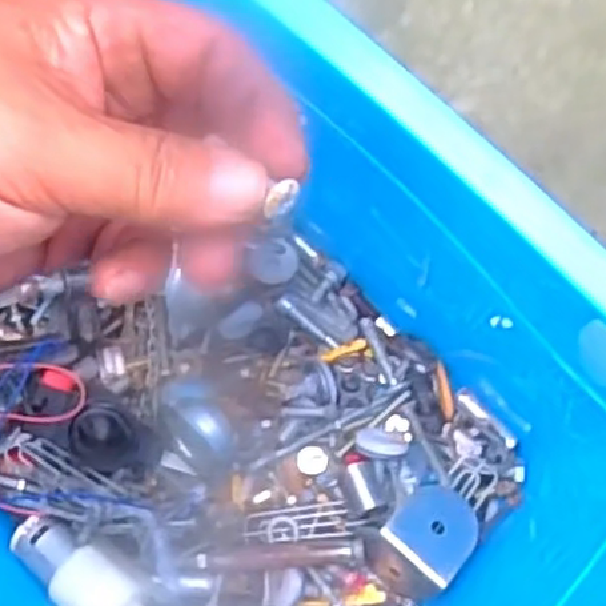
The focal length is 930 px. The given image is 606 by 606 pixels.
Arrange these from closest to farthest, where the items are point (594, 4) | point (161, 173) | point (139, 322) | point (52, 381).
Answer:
point (161, 173), point (52, 381), point (139, 322), point (594, 4)

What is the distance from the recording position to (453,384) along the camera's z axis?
1.607ft

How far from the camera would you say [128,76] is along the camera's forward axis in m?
0.241

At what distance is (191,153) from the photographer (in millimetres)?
229

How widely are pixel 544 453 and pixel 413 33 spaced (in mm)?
248

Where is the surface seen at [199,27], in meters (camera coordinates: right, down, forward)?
(-0.027, -0.072, 0.241)

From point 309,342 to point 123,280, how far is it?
0.855ft

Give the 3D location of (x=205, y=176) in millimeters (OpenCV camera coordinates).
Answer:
(-24, -31, 230)

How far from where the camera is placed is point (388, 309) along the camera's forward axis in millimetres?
502

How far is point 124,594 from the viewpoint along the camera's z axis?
1.437ft

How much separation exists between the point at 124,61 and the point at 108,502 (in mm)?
253

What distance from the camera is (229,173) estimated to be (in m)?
0.231

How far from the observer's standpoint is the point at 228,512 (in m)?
0.477

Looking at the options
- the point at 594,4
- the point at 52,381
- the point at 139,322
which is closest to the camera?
the point at 52,381

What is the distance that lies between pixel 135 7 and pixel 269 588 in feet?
1.048

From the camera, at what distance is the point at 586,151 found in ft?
1.705

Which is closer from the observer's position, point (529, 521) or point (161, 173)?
point (161, 173)

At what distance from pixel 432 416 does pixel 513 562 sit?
8.5 centimetres

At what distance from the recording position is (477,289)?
0.513 m

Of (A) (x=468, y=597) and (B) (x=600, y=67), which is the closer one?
(A) (x=468, y=597)

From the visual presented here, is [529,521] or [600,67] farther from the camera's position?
[600,67]

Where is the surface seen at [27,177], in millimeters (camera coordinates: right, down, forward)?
(-63, -29, 209)
